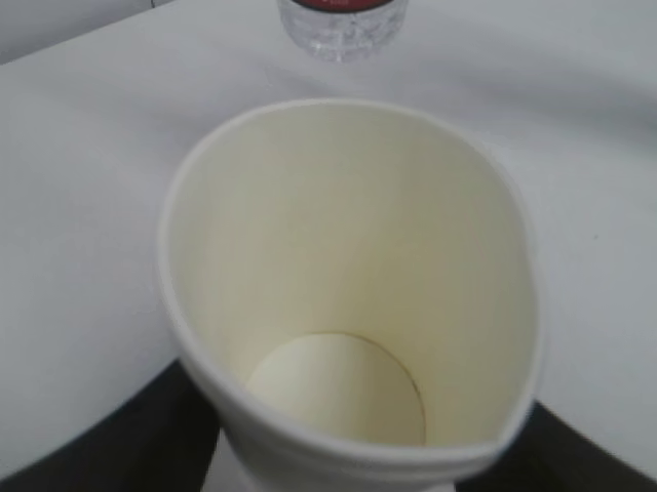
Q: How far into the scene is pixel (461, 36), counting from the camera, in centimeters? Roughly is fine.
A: 49
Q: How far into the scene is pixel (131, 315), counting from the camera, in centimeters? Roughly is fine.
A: 24
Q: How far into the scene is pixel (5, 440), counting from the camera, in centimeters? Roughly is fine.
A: 19
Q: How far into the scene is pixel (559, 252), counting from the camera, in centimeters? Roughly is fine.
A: 28
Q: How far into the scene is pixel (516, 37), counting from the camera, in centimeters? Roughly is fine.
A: 49
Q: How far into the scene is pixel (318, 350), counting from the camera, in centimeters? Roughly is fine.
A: 16
